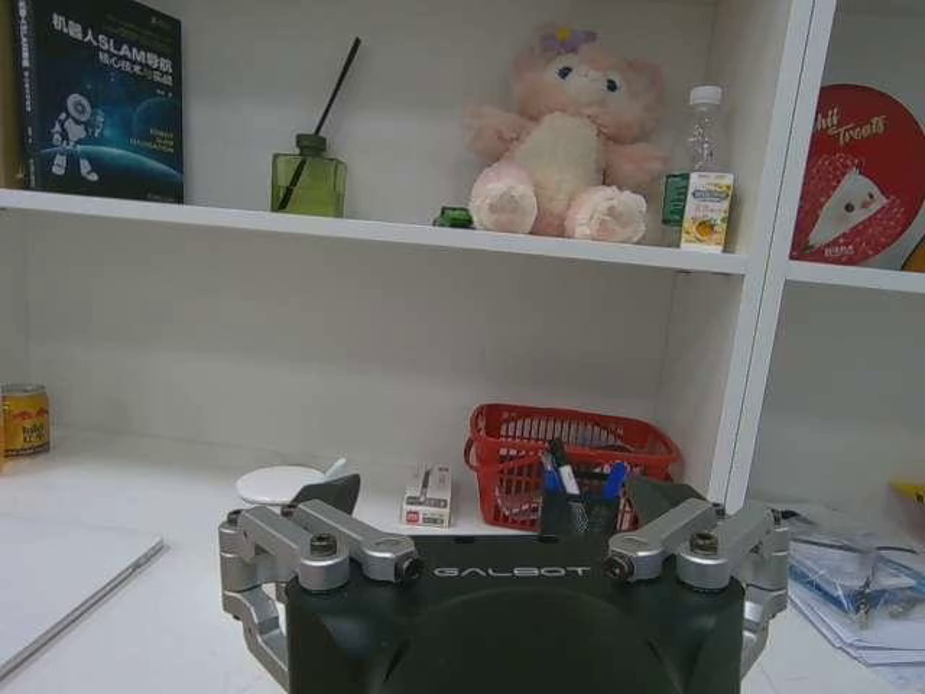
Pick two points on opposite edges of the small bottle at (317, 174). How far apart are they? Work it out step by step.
Physical span ≈ 9.4 cm
Edges: (272, 172), (344, 176)
Span in pixels = √((344 − 272)² + (176 − 172)²) = 72 px
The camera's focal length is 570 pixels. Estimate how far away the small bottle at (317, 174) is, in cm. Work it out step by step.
Depth = focal length × physical span ÷ span in pixels = 570 × 9.4 ÷ 72 = 74.4 cm
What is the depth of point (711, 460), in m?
0.567
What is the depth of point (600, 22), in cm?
71.5
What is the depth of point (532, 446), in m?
0.618
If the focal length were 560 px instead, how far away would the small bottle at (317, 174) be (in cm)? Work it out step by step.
Depth = focal length × physical span ÷ span in pixels = 560 × 9.4 ÷ 72 = 73.1 cm
